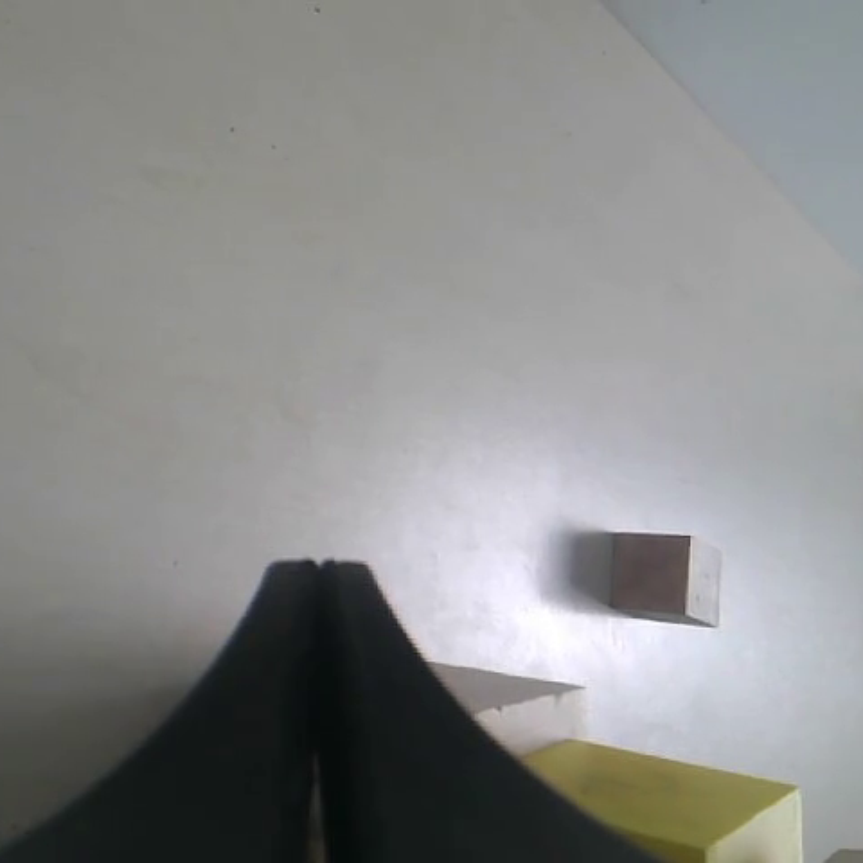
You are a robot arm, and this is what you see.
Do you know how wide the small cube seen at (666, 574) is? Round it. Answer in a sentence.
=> It's about 5 centimeters across.
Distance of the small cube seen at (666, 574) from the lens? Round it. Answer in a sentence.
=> I'd say 44 centimeters.
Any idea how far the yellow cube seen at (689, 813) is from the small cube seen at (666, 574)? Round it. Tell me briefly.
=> Approximately 27 centimeters.
